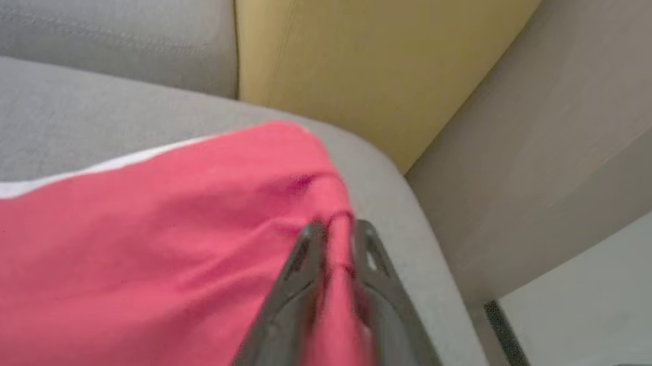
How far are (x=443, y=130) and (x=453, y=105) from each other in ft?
0.291

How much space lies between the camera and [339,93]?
0.413 meters

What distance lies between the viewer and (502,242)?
17.60 inches

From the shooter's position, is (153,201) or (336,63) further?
(336,63)

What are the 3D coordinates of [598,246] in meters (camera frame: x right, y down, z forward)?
(0.467, 0.108, 0.534)

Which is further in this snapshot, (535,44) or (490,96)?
(490,96)

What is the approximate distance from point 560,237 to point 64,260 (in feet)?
1.891

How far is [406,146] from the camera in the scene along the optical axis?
0.509 metres

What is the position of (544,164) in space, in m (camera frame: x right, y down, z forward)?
(0.270, -0.023, 0.399)

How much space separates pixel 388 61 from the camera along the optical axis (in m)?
0.394

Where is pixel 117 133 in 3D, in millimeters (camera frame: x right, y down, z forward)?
(-150, -35, 240)

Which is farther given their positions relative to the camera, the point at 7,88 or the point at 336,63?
the point at 336,63

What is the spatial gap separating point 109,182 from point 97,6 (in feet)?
1.050

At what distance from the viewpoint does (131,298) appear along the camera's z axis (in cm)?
15.1

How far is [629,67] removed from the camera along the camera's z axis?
0.325m

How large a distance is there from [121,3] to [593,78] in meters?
0.559

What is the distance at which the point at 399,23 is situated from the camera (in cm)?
36.2

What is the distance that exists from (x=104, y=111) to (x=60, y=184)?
0.086 metres

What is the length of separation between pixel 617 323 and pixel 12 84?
0.813 m

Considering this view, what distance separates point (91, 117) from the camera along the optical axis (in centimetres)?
24.4

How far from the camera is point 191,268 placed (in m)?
0.162

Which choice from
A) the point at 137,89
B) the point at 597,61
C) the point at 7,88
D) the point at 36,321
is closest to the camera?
the point at 36,321

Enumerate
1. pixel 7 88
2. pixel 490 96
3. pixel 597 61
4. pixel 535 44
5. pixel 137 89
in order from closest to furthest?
pixel 7 88 → pixel 137 89 → pixel 597 61 → pixel 535 44 → pixel 490 96
